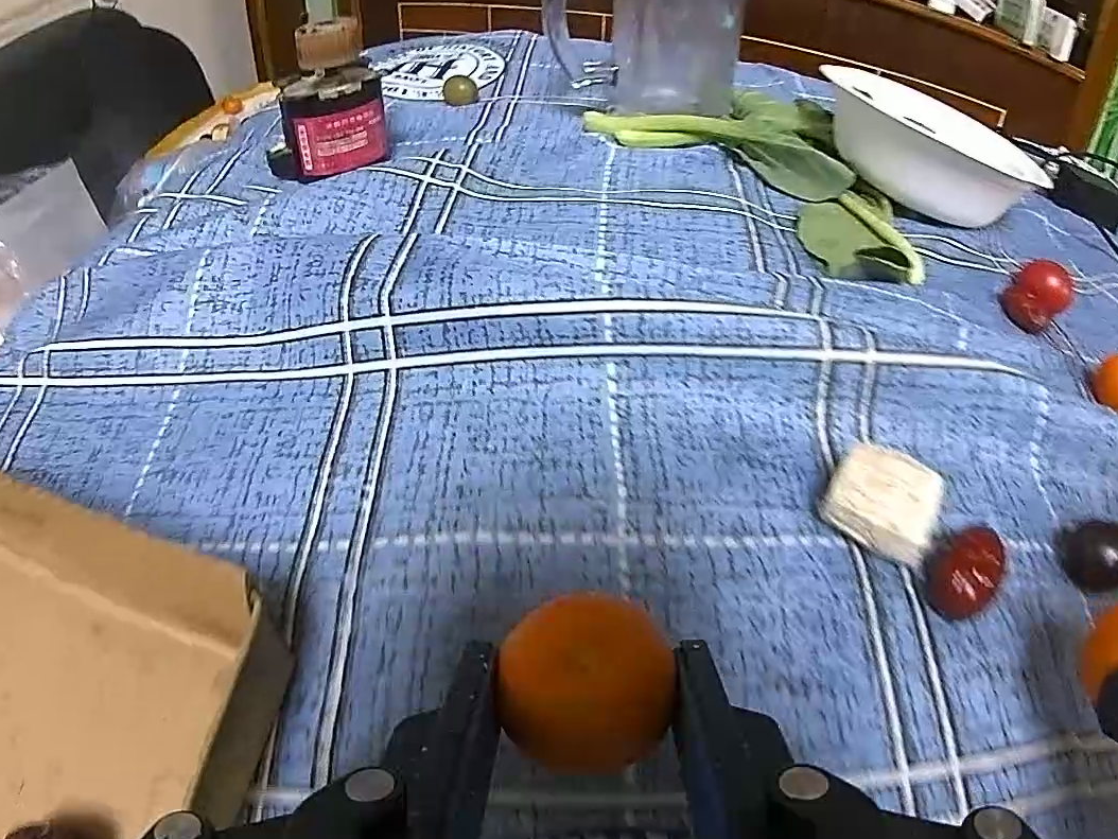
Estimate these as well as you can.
Would pulling the dark fruit seen at (1098, 552) to the left bring it closer to the centre of the photo?
Answer: Yes.
Is the dark fruit seen at (1098, 552)'s pixel column index in the image higher than the tangerine seen at (586, 676)'s?
Answer: Yes.
If this photo were converted to a disparity image with closer points shown lighter, which would be lighter, the dark fruit seen at (1098, 552) or the tangerine seen at (586, 676)?
Answer: The tangerine.
